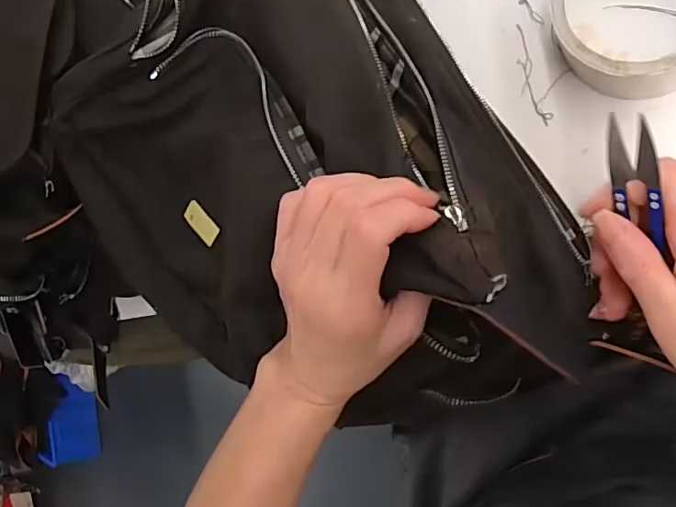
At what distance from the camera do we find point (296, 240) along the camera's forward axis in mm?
264

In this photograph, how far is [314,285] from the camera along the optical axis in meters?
0.253

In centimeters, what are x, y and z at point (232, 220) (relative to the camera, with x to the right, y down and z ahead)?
(-6.1, -1.8, 32.2)

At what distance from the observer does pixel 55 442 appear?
1.429 meters

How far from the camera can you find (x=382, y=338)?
0.273 metres

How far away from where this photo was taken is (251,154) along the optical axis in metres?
0.304

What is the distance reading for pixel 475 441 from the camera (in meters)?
0.421

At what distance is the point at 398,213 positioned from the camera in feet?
0.791

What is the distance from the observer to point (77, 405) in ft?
4.782

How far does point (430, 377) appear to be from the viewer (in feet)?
1.007

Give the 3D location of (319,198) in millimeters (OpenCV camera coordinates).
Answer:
(-9, -24, 252)

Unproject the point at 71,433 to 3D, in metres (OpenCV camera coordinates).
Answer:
(-0.806, 0.513, 1.453)
